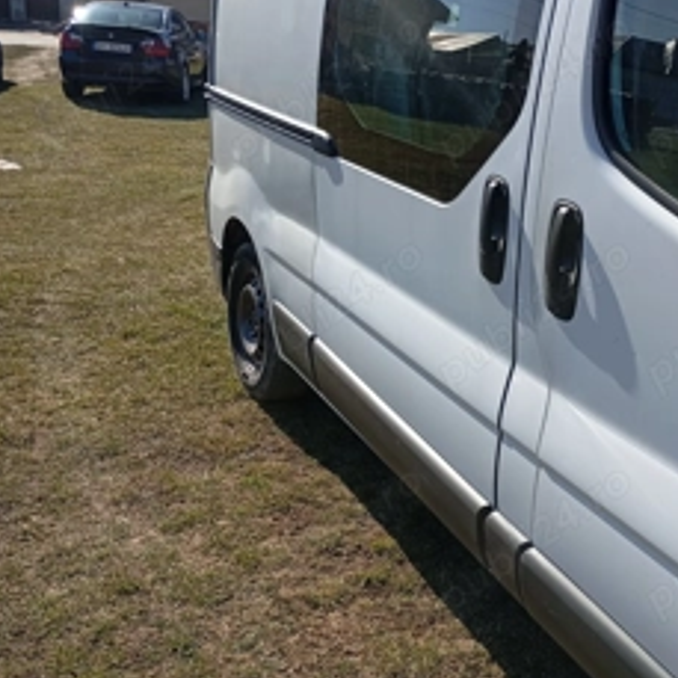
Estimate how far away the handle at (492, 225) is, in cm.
176.9
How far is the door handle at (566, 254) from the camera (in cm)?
157.5
